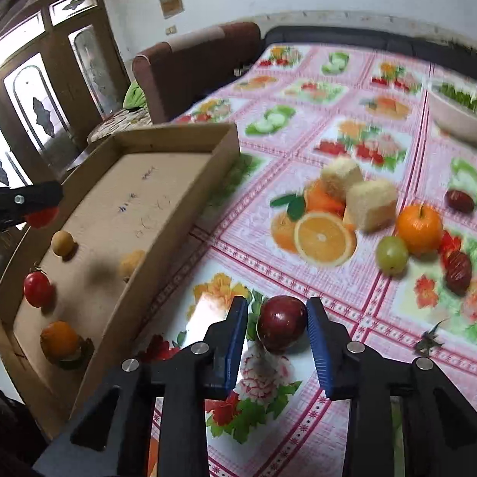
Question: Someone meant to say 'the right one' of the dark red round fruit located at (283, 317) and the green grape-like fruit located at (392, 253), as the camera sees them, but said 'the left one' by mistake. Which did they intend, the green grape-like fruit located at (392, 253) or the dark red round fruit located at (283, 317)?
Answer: the green grape-like fruit

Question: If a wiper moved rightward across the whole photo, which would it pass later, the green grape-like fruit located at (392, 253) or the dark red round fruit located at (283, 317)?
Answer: the green grape-like fruit

